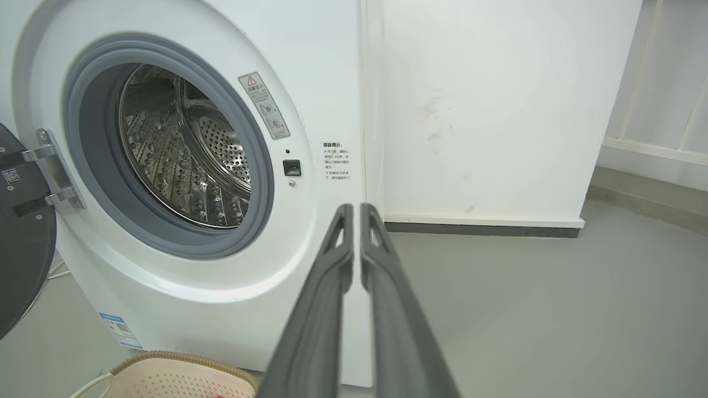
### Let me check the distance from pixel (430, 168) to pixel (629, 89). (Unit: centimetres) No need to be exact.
98

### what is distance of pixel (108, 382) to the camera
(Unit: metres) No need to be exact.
0.44

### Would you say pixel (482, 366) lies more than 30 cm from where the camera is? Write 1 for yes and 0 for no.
1

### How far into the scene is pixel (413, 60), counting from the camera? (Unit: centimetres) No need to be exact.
81

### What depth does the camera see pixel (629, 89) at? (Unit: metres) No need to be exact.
1.09

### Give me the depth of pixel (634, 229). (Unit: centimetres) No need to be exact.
95

